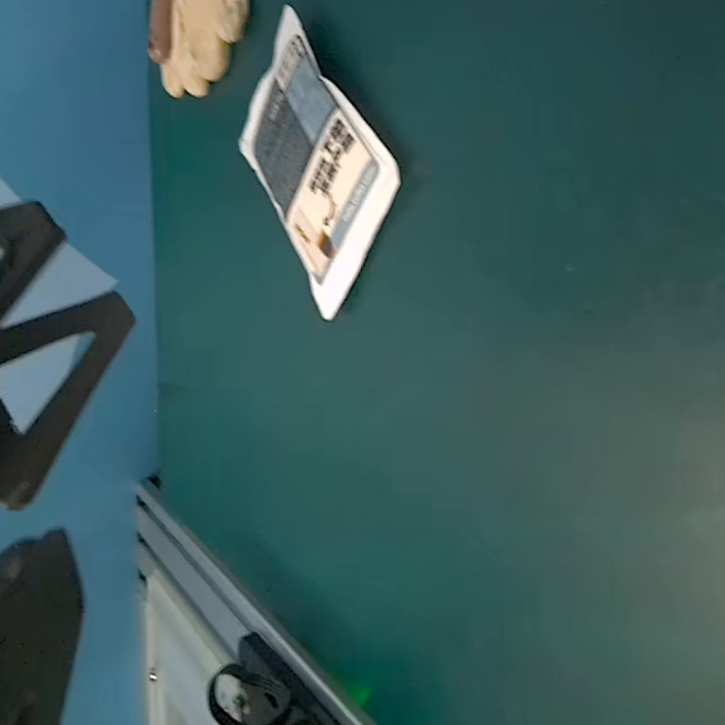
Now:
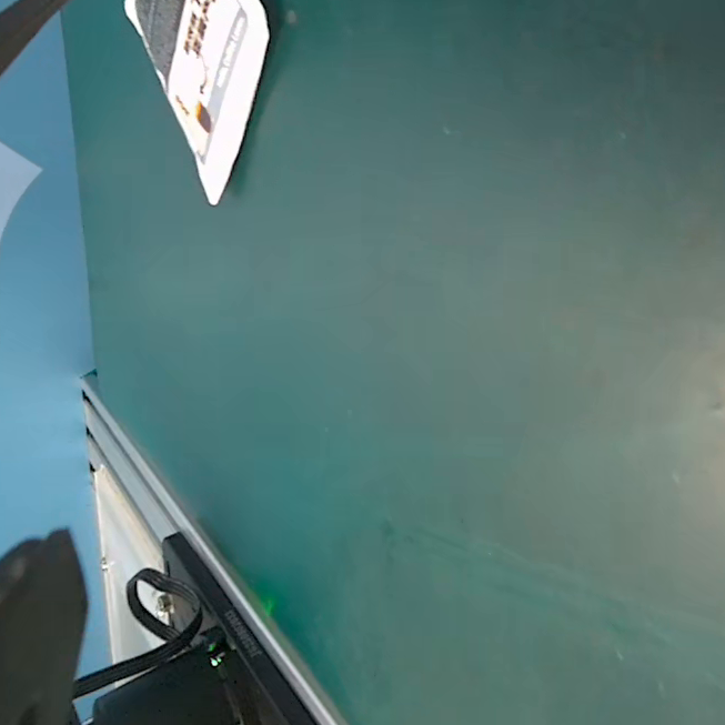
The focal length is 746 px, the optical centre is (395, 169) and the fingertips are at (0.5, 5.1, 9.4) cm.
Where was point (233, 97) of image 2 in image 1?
[358, 230]
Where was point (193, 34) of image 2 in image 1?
[321, 176]
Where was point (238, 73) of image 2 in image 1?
[364, 211]
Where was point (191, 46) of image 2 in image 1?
[318, 184]
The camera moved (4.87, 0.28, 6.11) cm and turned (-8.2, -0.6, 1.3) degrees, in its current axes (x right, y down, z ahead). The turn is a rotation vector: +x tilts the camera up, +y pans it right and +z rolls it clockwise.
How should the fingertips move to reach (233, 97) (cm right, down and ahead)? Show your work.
Match in image 1: (358, 230)
Lens distortion: small
Without the rotation = (358, 230) rotated by (8.2, 0.6, -1.3) degrees = (366, 124)
Shift in x = 366 - 233 = 133 px
Pixels from centre = 366 - 395 = -29 px
Depth = (focal length × move right - pixels from centre × move ahead) / shift = (746 × 4.87 - (-29) × 6.11) / 133 = (3633.02 - (-177.19)) / 133 = 3810.21 / 133 = 28.6 cm
Right of the camera ≈ -6.2 cm
Down from the camera ≈ -2.6 cm
From the fingertips = (right, down, depth) - fingertips = (-6.2, -2.6, 28.6) - (0.5, 5.1, 9.4) = (-6.7, -7.7, 19.2) cm
Between the fingers? no
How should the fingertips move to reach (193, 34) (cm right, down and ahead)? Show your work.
Match in image 1: (321, 176)
Lens distortion: small
Without the rotation = (321, 176) rotated by (8.2, 0.6, -1.3) degrees = (327, 70)
Shift in x = 327 - 193 = 134 px
Pixels from centre = 327 - 395 = -68 px
Depth = (focal length × move right - pixels from centre × move ahead) / shift = (746 × 4.87 - (-68) × 6.11) / 134 = (3633.02 - (-415.48)) / 134 = 4048.5 / 134 = 30.2 cm
Right of the camera ≈ -8.1 cm
Down from the camera ≈ -5.1 cm
From the fingertips = (right, down, depth) - fingertips = (-8.1, -5.1, 30.2) - (0.5, 5.1, 9.4) = (-8.6, -10.2, 20.8) cm
Between the fingers? no
